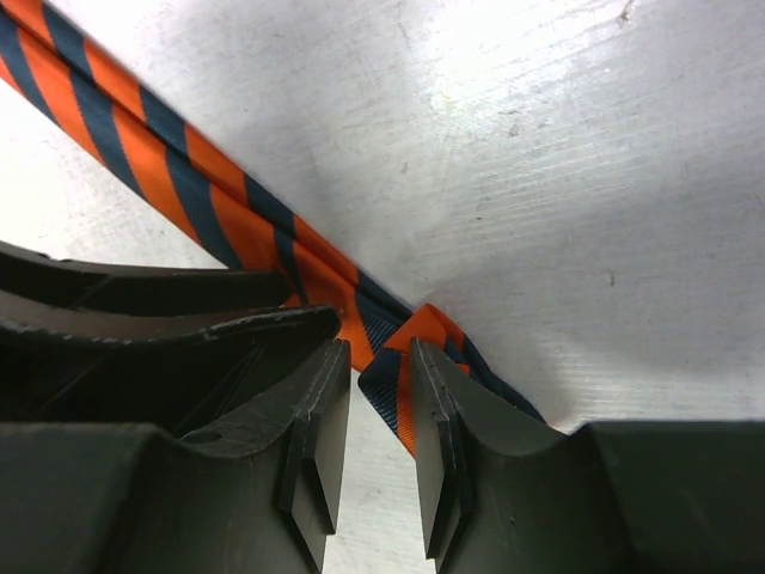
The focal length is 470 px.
How far to the side of the end effector does the fabric @ x=54, y=66 lie in inches? Spell it out.
=> five inches left
What distance separates the fabric @ x=54, y=66 from the camera in inches? Spell it out.
=> eight inches
